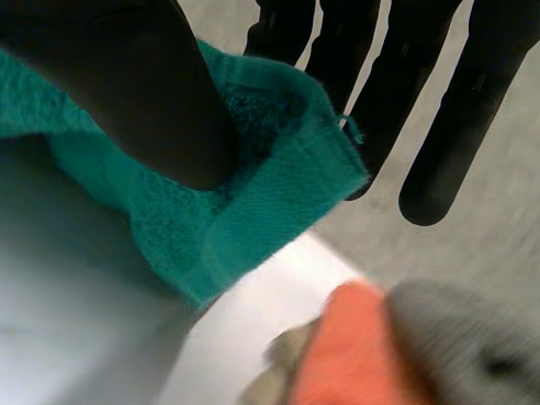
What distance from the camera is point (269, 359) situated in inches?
14.88

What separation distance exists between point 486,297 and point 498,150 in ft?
0.771

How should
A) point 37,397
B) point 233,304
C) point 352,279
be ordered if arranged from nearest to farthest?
point 37,397 → point 233,304 → point 352,279

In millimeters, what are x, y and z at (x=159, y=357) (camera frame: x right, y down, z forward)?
(-78, 110, 310)

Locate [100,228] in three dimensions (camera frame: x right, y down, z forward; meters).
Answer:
(-0.149, 0.023, 0.388)

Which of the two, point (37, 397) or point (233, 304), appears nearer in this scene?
point (37, 397)

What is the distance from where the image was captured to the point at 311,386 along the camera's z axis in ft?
0.789

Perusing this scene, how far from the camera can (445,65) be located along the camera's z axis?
61.6cm

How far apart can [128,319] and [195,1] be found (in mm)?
551

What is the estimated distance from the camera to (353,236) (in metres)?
0.709

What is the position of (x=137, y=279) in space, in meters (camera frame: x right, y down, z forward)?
(-0.109, 0.064, 0.363)

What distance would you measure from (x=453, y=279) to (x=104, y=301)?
0.550 meters

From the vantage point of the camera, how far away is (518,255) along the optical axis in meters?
0.645

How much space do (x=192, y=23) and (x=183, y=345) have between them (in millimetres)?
550

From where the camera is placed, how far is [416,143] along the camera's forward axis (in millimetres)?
652

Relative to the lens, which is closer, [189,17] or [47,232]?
[47,232]

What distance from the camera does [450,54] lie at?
2.001 feet

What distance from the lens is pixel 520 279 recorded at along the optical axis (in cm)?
65.1

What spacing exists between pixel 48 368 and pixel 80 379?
0.019 meters

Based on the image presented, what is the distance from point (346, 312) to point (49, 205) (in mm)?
262

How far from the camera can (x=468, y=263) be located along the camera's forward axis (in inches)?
26.31

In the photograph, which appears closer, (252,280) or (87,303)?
(87,303)

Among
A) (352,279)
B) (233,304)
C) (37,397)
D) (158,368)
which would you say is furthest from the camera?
(352,279)
